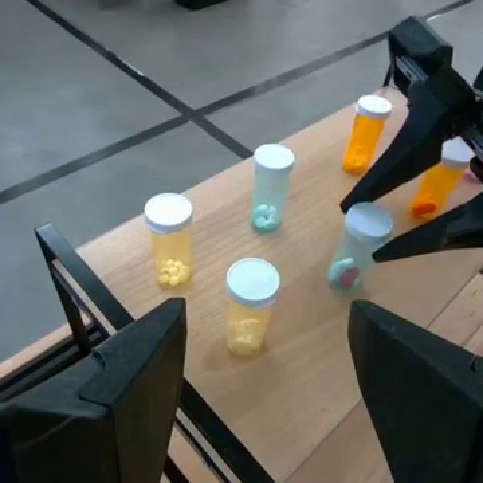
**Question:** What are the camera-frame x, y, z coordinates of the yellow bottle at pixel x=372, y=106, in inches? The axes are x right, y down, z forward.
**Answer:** 4.2, -4.2, 13.2

